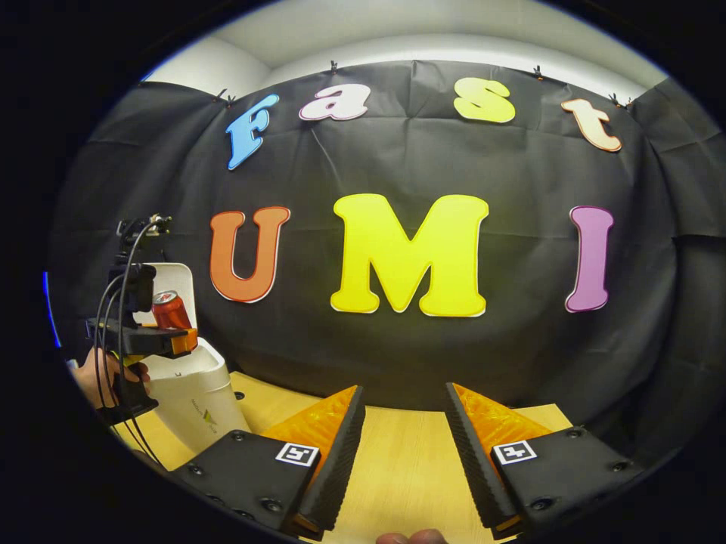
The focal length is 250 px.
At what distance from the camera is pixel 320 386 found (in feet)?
2.161

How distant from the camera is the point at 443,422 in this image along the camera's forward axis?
522mm

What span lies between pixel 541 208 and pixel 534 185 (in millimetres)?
76

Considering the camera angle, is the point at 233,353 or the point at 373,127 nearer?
the point at 373,127

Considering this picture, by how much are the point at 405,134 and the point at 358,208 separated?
276mm

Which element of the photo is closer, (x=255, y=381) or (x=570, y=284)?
(x=570, y=284)

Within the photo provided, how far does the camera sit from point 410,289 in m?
0.533

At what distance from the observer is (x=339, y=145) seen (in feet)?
1.992

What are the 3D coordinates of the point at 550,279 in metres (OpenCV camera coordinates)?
(0.436, 0.016, 0.439)

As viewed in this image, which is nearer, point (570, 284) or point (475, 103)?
point (570, 284)

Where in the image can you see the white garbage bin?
(197, 393)

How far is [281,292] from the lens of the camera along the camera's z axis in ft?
2.121

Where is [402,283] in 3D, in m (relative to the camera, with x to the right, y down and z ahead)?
(0.089, 0.030, 0.538)

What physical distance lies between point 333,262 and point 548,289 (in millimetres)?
531

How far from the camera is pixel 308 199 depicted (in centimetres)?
63.2

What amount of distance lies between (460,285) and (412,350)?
209 mm

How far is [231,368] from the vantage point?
30.70 inches

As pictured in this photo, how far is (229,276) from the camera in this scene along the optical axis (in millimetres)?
702
